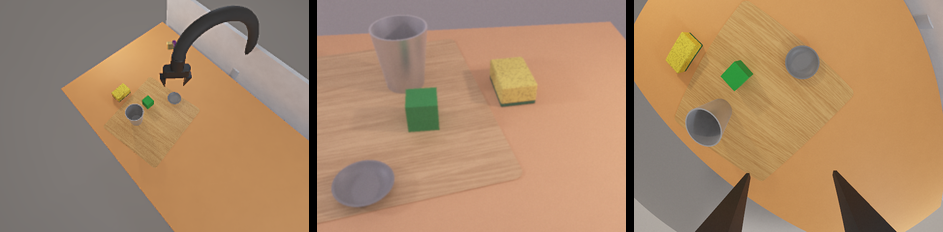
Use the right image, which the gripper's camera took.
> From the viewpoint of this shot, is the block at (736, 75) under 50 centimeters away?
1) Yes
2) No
1) Yes
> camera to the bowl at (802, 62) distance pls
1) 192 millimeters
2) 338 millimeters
2) 338 millimeters
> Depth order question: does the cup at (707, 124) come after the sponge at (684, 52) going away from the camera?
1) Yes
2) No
1) Yes
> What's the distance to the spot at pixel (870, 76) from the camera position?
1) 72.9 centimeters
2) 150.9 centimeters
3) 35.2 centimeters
3) 35.2 centimeters
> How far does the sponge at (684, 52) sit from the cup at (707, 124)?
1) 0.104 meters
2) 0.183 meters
2) 0.183 meters
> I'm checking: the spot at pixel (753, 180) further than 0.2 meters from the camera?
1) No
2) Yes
2) Yes
